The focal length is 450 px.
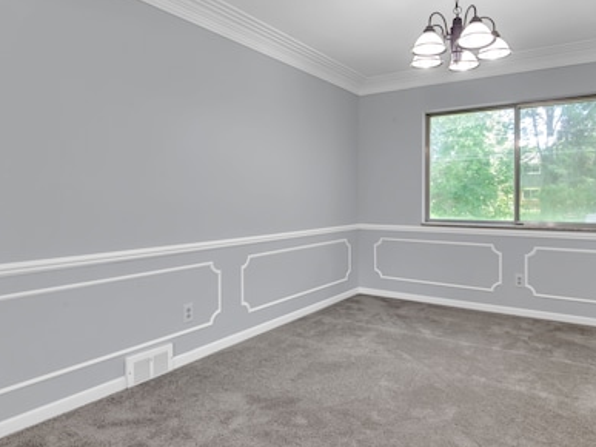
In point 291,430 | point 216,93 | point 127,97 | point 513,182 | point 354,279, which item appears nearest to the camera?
point 291,430

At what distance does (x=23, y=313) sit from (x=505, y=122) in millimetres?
4434

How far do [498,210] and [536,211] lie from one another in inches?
15.0

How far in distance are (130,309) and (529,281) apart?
12.0 feet

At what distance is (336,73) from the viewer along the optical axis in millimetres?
4916

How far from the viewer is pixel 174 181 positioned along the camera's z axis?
325 cm

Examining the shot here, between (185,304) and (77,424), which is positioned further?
(185,304)

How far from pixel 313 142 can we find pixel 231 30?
1.44 m

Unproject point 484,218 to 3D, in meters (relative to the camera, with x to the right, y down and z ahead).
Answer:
(2.02, -0.06, 4.76)

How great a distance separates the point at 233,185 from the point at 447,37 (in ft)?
6.58

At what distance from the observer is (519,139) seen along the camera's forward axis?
14.7 feet

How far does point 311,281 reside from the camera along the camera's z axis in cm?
473

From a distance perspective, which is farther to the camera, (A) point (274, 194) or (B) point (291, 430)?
(A) point (274, 194)

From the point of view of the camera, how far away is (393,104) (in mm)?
5236

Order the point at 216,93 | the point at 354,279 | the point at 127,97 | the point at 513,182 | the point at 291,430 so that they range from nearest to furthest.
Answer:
the point at 291,430, the point at 127,97, the point at 216,93, the point at 513,182, the point at 354,279

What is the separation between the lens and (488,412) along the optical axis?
8.15ft

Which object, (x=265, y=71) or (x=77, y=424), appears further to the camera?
(x=265, y=71)

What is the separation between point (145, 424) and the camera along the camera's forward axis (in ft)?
8.12

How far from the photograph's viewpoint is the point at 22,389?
8.10 feet

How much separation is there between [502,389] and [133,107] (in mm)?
2941

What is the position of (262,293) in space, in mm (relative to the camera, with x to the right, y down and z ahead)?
(-303, 621, 4063)

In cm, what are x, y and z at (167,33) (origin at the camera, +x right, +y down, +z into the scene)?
(-88, -130, 318)

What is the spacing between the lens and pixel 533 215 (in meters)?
4.43
